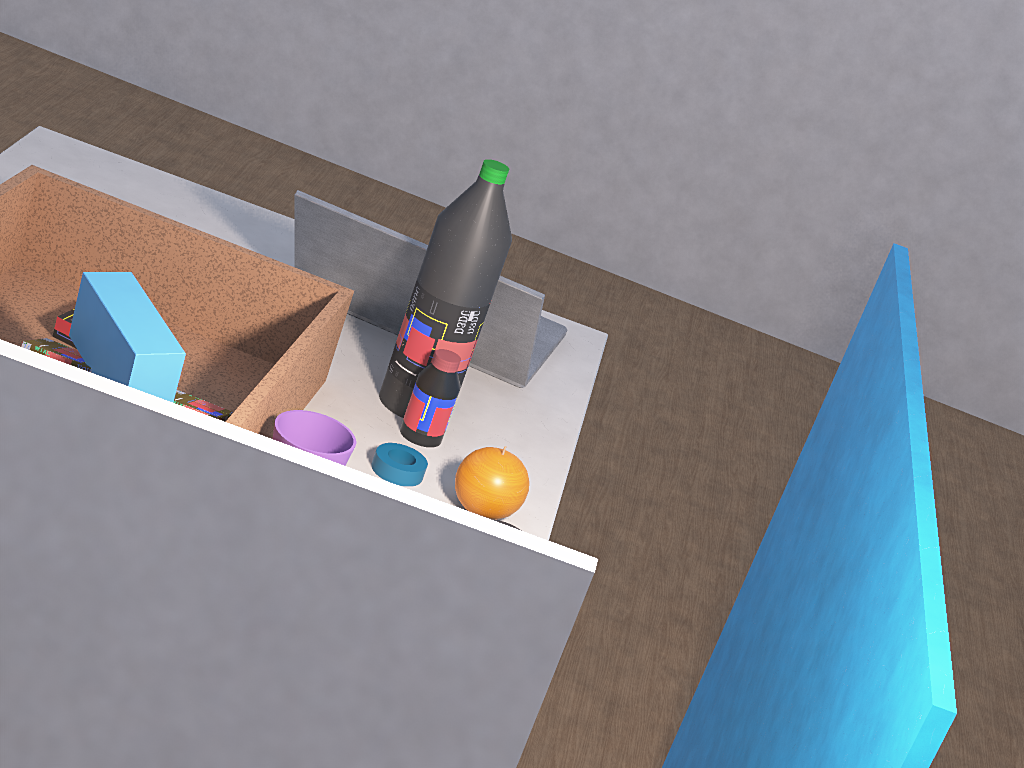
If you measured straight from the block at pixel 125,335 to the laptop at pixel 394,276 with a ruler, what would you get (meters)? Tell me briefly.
About 0.53 meters.
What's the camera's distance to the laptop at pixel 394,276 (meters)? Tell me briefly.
2.33 meters or so.
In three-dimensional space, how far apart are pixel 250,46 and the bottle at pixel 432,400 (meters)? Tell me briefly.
Somewhere around 3.29 meters.
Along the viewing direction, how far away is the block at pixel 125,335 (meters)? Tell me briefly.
It's roughly 1.85 meters from the lens.
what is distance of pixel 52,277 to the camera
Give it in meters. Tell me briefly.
2.26 meters from the camera.
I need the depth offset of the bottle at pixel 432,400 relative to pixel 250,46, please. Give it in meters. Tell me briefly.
Depth difference is -3.10 meters.
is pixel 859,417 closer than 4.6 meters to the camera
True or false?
True.
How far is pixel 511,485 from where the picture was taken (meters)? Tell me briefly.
Roughly 2.06 meters.
